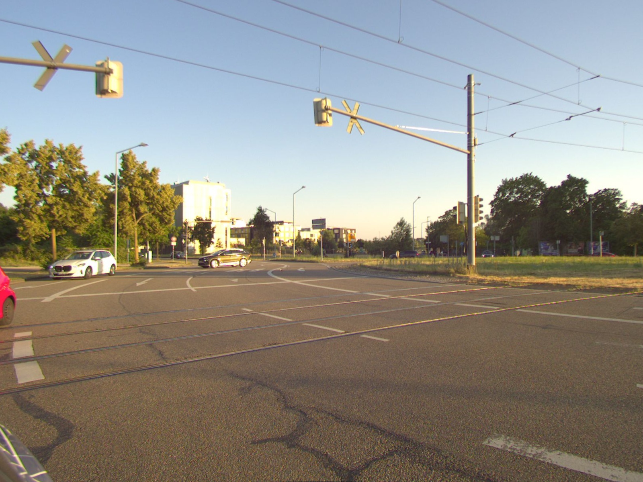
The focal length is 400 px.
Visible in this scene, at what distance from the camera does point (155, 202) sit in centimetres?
3772

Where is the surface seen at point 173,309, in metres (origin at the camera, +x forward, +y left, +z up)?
(9.92, 3.66, -1.64)

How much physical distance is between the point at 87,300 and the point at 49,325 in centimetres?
462

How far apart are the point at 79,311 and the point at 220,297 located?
150 inches

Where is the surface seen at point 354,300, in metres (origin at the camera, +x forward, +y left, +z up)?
(10.90, -0.90, -1.57)

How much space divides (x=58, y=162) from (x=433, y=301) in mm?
29385

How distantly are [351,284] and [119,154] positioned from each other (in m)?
26.7

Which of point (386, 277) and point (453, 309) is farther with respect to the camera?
point (386, 277)

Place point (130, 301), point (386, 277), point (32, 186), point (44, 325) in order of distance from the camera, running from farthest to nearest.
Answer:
point (32, 186) > point (386, 277) > point (130, 301) > point (44, 325)

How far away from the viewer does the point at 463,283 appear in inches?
585

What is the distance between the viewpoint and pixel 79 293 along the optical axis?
14.7 meters

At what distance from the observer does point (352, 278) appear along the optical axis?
1859 cm

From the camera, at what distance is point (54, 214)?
26367 mm

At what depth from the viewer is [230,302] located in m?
11.0

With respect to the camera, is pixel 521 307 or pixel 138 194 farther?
pixel 138 194

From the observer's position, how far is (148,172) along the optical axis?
40.2m

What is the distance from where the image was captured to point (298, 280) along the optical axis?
18.1 metres

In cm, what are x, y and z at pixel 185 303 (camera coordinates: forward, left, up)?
(1106, 374, -166)

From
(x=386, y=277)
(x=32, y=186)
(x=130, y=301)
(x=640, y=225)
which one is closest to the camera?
(x=130, y=301)

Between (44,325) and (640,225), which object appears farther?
(640,225)

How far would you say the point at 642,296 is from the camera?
411 inches

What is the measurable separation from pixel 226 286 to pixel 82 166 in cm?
2024

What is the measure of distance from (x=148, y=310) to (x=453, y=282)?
423 inches
